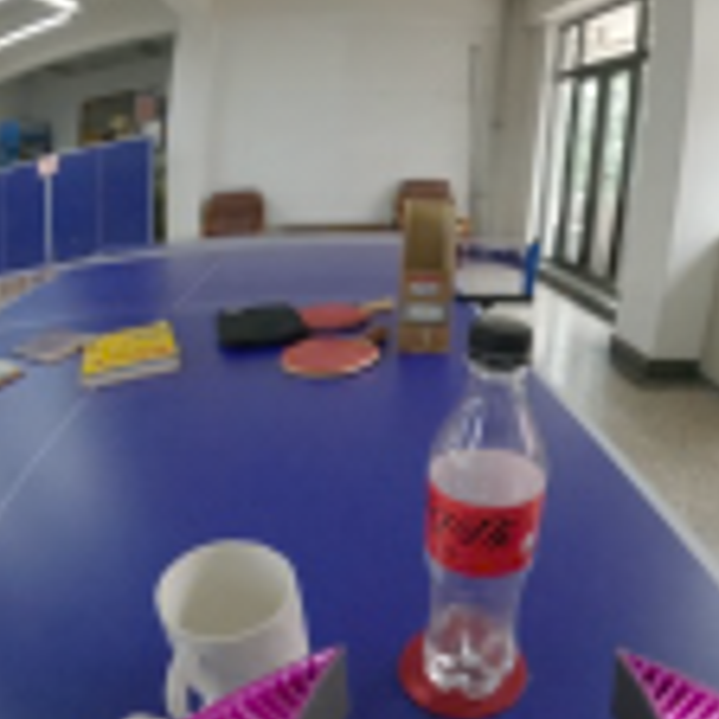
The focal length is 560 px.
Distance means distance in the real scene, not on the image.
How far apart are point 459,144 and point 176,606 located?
261.26 inches

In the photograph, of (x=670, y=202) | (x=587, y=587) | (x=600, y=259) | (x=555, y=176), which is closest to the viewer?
(x=587, y=587)

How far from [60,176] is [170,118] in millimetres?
1547

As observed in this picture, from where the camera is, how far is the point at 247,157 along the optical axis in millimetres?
6171

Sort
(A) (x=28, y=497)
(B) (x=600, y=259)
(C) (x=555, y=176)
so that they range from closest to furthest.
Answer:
(A) (x=28, y=497), (B) (x=600, y=259), (C) (x=555, y=176)

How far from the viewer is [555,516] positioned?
0.512 meters

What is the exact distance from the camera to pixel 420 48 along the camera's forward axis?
583.6cm

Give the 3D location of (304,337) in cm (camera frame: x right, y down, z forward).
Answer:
(-10.6, -4.5, 107.8)

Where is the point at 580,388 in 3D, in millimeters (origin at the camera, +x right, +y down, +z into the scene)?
(1183, 137, 2862)

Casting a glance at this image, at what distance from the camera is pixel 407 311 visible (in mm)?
969

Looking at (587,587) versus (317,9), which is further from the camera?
(317,9)

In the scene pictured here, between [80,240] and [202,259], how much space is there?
16.781 ft

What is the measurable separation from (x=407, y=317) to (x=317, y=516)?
0.507 metres

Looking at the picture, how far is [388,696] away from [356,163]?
6.459 m

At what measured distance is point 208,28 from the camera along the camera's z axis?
17.527ft

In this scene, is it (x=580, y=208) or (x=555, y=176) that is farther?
(x=555, y=176)

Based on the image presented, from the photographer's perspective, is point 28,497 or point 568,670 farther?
point 28,497

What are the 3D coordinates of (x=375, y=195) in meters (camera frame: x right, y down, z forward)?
(0.123, -1.924, 6.419)

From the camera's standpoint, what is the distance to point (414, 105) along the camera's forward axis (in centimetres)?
607.8

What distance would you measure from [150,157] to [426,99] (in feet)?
10.522

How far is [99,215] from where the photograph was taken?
6.037 metres

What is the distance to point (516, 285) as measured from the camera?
4.977ft

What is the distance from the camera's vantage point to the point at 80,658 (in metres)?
0.350
